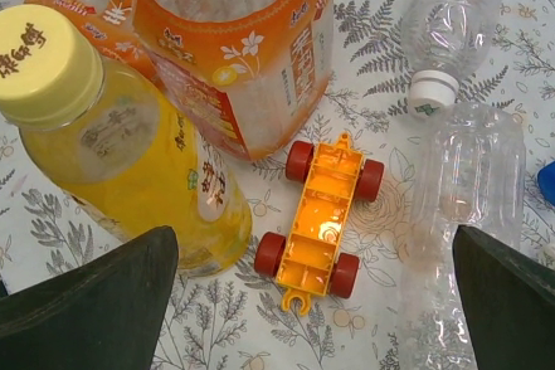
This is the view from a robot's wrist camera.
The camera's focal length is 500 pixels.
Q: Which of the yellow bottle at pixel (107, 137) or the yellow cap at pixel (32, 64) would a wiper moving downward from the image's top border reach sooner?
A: The yellow cap
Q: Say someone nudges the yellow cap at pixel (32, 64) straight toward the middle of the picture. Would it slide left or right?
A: Right
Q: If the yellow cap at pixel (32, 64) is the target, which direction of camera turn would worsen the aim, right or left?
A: Right
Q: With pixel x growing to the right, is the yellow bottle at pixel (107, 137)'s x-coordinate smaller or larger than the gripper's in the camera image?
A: Smaller
